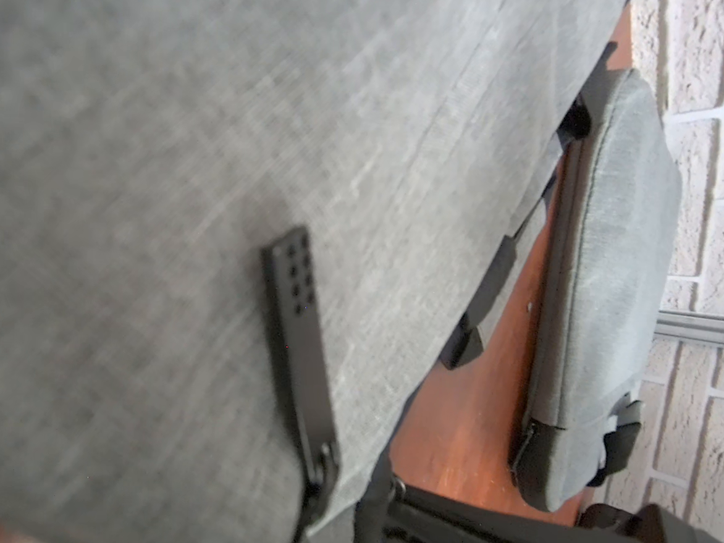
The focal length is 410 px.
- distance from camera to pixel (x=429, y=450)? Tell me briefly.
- Looks like 0.221 m.
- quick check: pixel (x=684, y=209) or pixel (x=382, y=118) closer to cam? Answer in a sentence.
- It looks like pixel (x=382, y=118) is nearer.
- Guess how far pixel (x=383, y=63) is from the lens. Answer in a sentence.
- That's 0.083 m.
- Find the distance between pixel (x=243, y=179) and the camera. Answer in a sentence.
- The camera is 0.060 m from pixel (x=243, y=179).
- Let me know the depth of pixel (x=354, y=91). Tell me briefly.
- 0.077 m or so.
